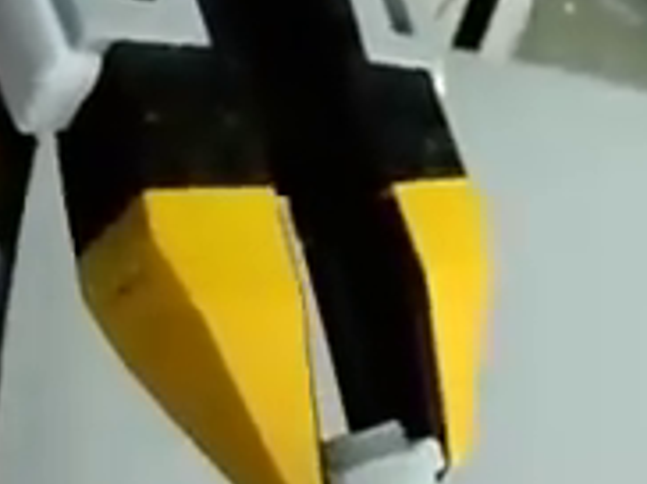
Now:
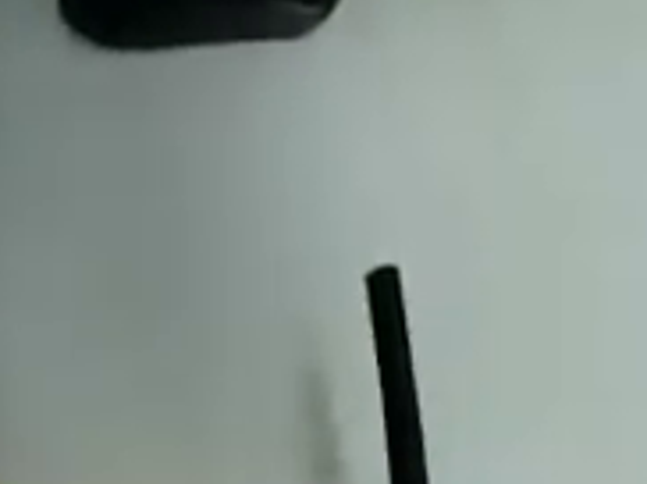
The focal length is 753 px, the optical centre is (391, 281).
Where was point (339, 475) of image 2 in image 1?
hidden
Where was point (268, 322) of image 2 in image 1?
hidden
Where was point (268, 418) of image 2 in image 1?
hidden
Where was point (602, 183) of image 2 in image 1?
hidden
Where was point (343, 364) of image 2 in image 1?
hidden
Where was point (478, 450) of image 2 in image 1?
hidden
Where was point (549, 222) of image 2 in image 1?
hidden
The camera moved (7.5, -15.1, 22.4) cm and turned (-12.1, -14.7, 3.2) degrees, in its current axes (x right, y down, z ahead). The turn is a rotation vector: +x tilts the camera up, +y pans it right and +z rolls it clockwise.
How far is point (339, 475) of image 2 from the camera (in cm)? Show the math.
Same point in image 1: hidden, so can't triangulate
Depth by eye ≈ 15.9 cm
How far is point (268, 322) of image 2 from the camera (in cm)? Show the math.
Same point in image 1: hidden, so can't triangulate
Depth by eye ≈ 17.9 cm
